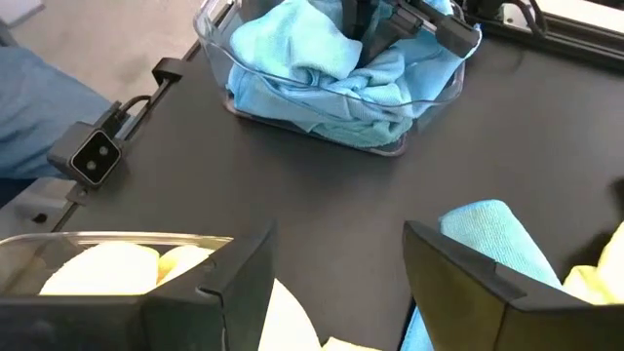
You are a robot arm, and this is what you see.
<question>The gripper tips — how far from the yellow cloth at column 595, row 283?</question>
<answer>Roughly 32.7 centimeters.</answer>
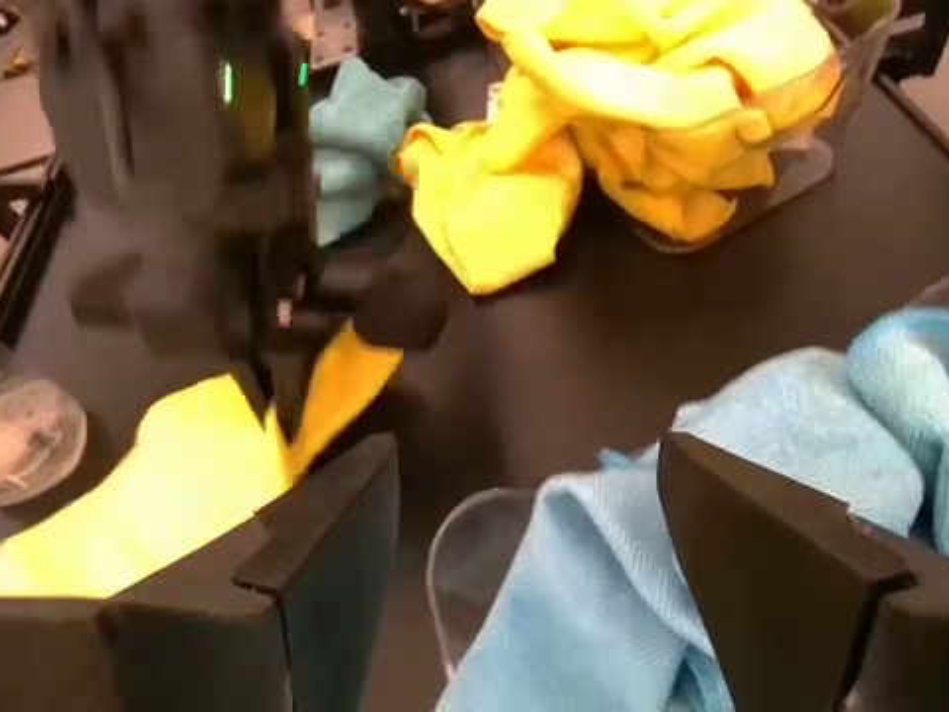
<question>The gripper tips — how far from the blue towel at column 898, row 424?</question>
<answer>Roughly 13.3 centimeters.</answer>
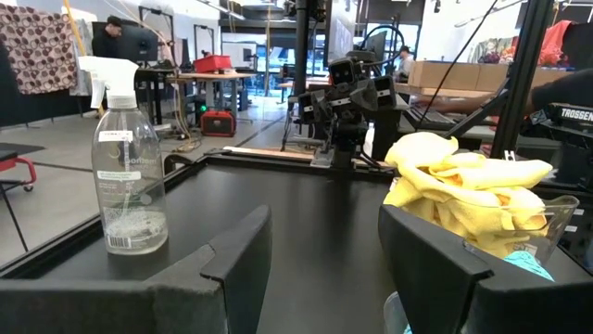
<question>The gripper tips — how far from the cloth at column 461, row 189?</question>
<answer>Roughly 34.1 centimeters.</answer>
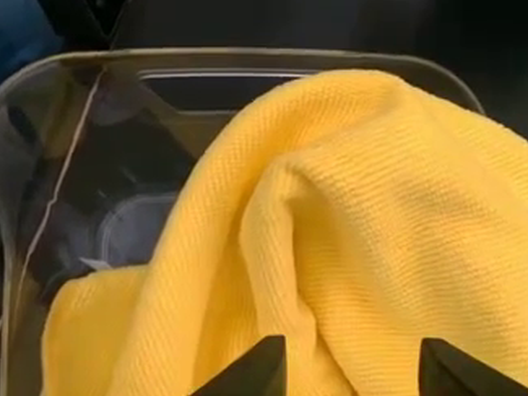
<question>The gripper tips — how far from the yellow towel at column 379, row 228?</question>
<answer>Roughly 5.8 centimeters.</answer>
